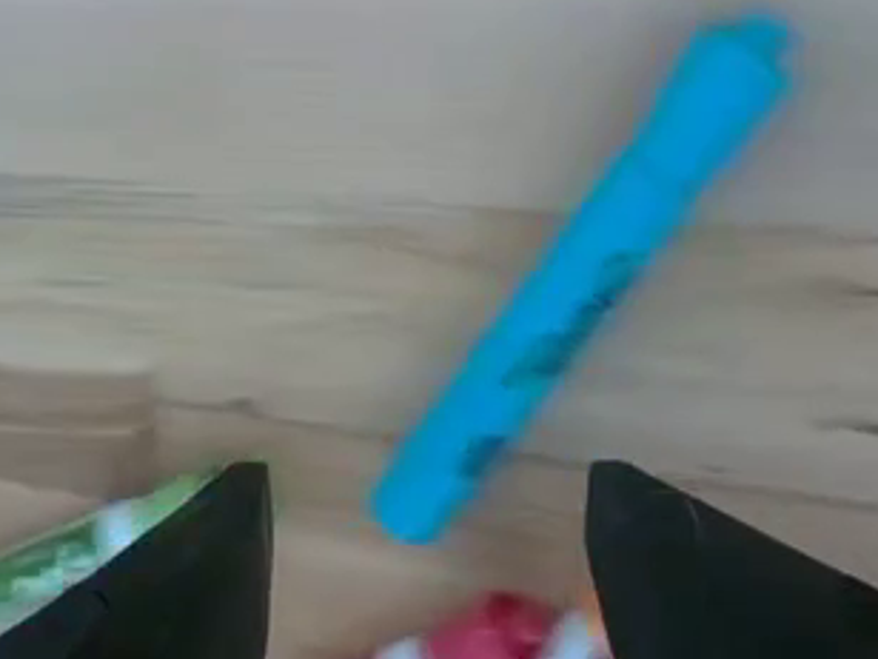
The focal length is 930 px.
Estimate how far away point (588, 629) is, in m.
0.20
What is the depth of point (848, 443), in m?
0.17
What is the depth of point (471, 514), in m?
0.21
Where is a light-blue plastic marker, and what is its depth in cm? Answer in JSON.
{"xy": [725, 84], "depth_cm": 14.6}
